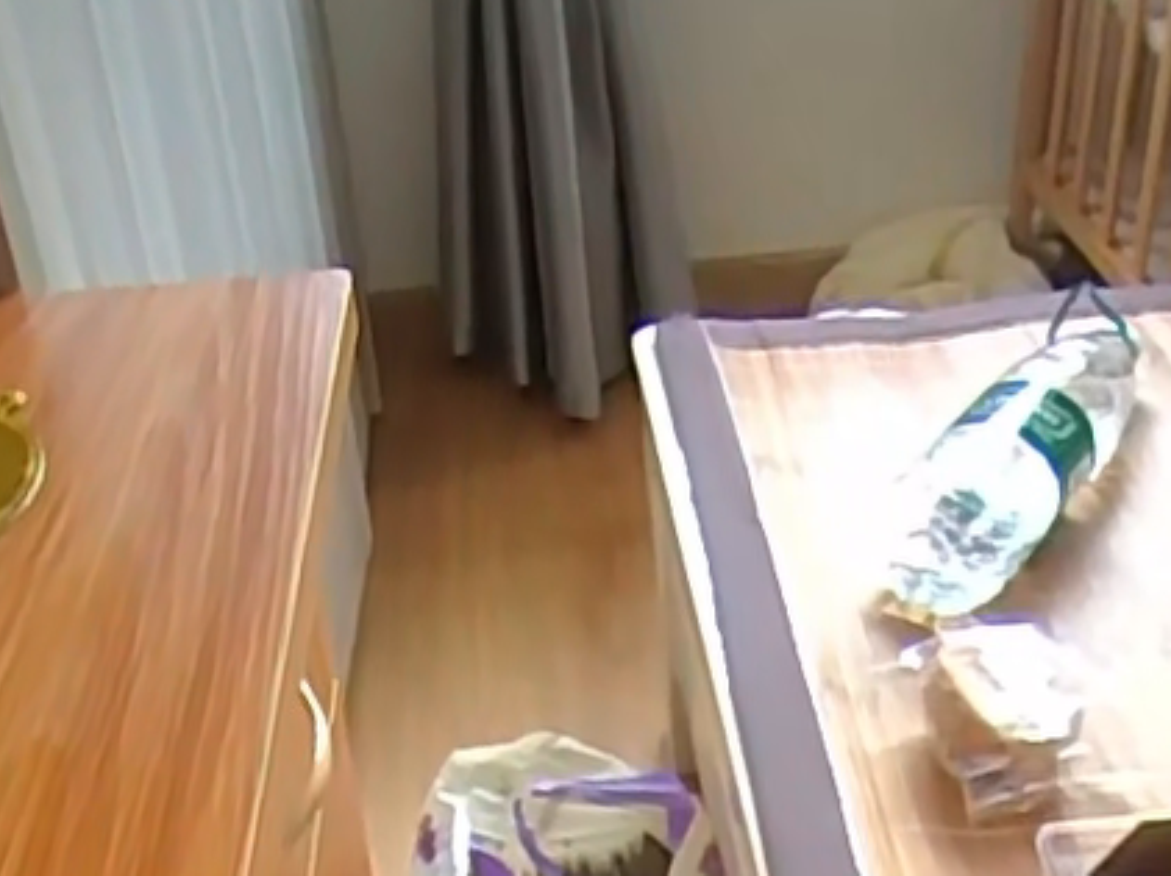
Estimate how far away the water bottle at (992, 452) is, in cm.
108.0
